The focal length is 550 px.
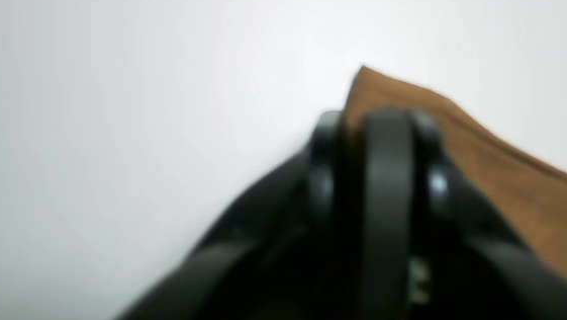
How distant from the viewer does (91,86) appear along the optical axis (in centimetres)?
12.8

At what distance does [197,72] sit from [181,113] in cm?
1.0

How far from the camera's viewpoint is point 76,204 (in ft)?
0.413

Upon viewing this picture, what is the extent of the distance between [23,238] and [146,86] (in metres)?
0.041

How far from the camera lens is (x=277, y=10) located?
0.130m

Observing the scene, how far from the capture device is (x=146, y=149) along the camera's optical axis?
0.416 ft

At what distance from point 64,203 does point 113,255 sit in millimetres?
15

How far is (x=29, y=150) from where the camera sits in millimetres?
127

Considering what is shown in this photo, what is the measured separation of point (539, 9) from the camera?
131 millimetres

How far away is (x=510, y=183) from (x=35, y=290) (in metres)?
0.109

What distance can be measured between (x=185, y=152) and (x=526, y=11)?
89 mm

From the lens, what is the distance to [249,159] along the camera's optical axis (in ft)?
0.416

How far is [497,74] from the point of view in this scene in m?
0.130

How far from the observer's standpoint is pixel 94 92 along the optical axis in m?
0.128

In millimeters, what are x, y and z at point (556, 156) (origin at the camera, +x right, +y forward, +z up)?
(68, 128, 1)

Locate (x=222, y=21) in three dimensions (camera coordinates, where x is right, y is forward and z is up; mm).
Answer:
(-13, 130, 31)

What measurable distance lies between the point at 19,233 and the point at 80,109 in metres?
0.029

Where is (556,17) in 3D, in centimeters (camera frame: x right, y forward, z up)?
(6.9, 13.1, 3.6)
